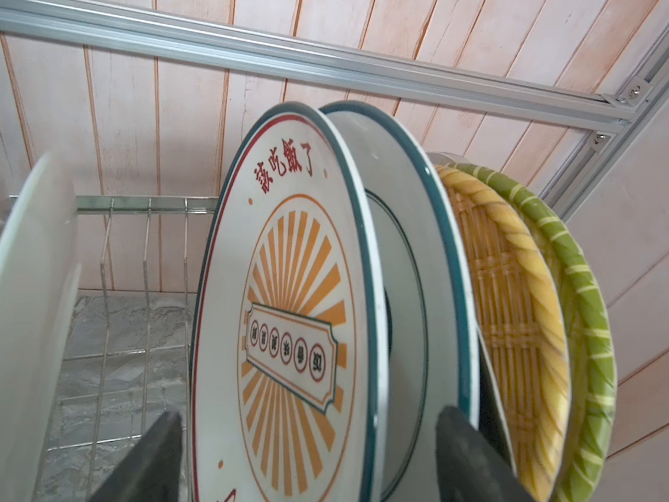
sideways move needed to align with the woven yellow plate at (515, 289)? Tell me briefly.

Something like 7.6 cm to the right.

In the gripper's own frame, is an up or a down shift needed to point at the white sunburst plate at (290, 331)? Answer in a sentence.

You'd move down.

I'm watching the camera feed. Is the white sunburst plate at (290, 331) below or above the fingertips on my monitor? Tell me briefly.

The white sunburst plate at (290, 331) appears above the fingertips in the shot.

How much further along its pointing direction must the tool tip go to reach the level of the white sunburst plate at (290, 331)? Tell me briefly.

5.7 cm more.

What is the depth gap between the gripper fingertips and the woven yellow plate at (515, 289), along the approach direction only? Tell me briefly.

5.9 cm from the fingertips.

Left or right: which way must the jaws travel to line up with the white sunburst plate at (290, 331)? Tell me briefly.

Looks like left.

